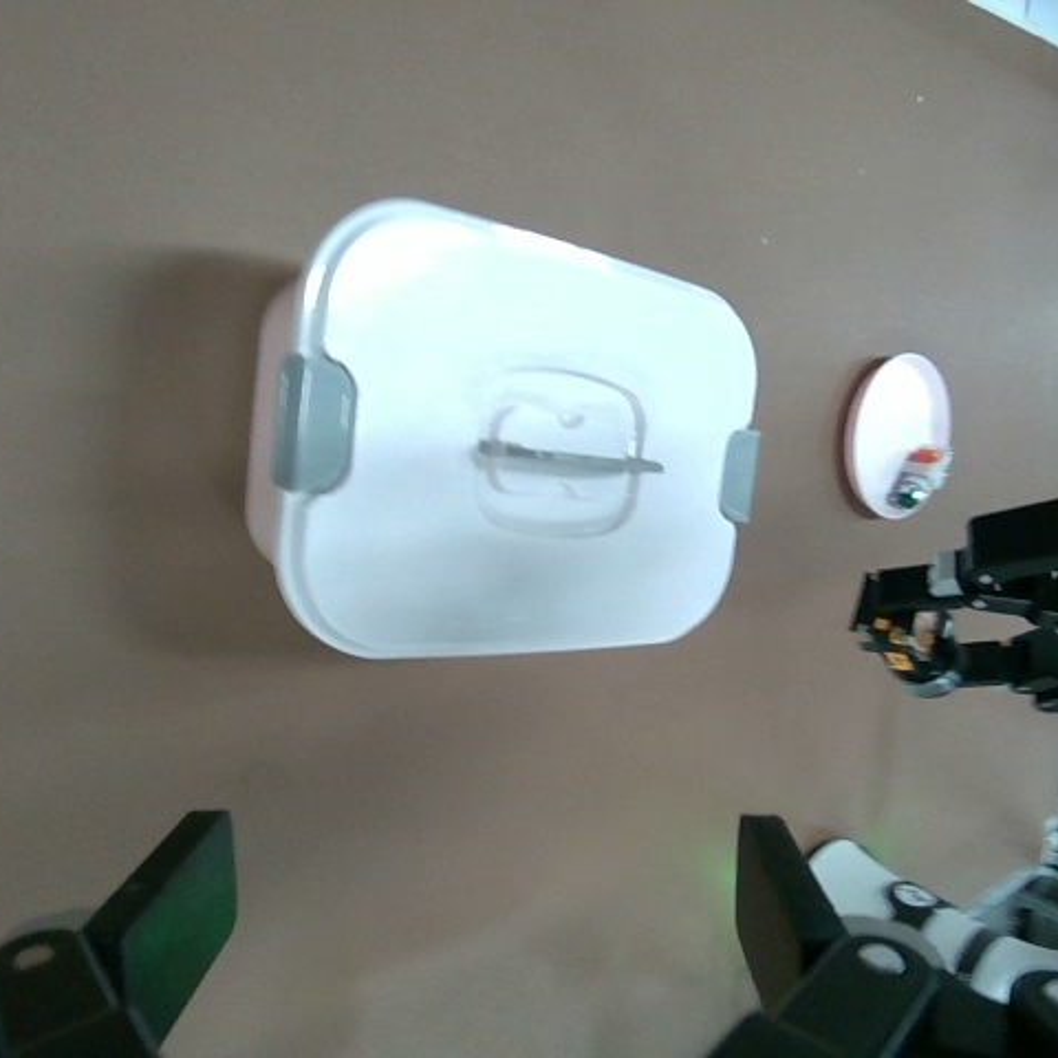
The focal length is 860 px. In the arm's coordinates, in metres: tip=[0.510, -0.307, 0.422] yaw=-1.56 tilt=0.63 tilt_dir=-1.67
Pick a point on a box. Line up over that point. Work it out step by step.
Box: at (512, 430)
Going straight down, the gripper lands at: (105, 560)
Error right in the picture ≈ 0.189 m
Error up in the picture ≈ 0.072 m
Picture right, in the arm's axes = (cos(yaw), sin(yaw)) = (cos(-1.56), sin(-1.56)) = (0.011, -1.000)
Picture up, in the arm's axes = (-sin(yaw), cos(yaw)) = (1.000, 0.011)
Move = error right × picture right + error up × picture up = 0.189 × (0.011, -1.000) + 0.072 × (1.000, 0.011) = (0.074, -0.188) m
Goal = tip + move = (0.510, -0.307) + (0.074, -0.188) = (0.584, -0.495) m
Distance to move = √(0.074² + (-0.188)²) = 0.202 m
Lined up to begin with (within 0.02 m)? 0.202 ≥ 0.02, so no
